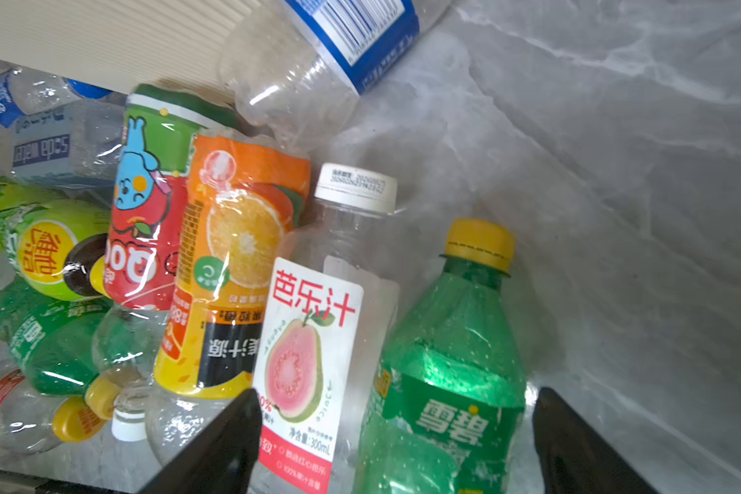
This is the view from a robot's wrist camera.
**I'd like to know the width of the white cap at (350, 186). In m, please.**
0.017m

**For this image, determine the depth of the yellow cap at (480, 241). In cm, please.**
13.8cm

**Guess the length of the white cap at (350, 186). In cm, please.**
3.8cm

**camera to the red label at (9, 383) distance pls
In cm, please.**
25.8cm

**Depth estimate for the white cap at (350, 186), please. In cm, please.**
15.1cm

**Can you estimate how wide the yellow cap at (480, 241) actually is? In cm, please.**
1.7cm

